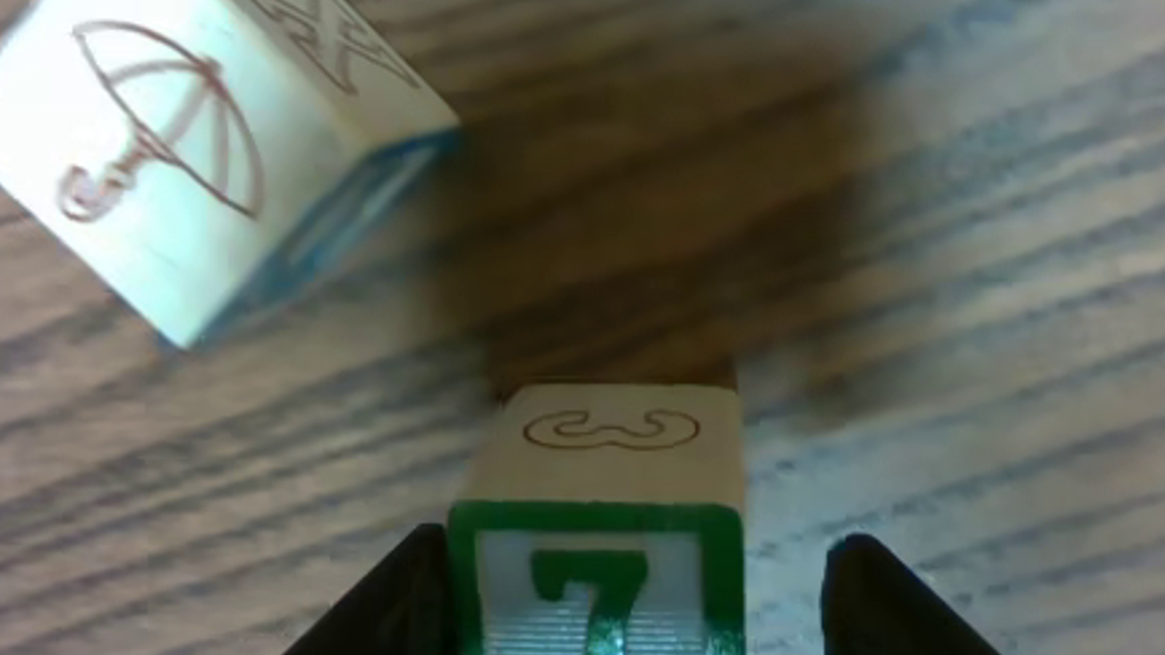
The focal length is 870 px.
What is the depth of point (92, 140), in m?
0.080
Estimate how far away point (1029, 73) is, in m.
0.102
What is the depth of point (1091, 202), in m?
0.104
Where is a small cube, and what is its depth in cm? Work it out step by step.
Location: (599, 511)
Opposite edges: (455, 564), (742, 561)
Size in the image = sqrt((742 - 455)**2 + (564 - 561)**2) = 287 px
Actual size ~ 2.8 cm
Depth = focal length * actual size / size in the image = 870 * 2.8 / 287 = 8.5 cm
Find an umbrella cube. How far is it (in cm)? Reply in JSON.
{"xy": [194, 111], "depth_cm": 7.9}
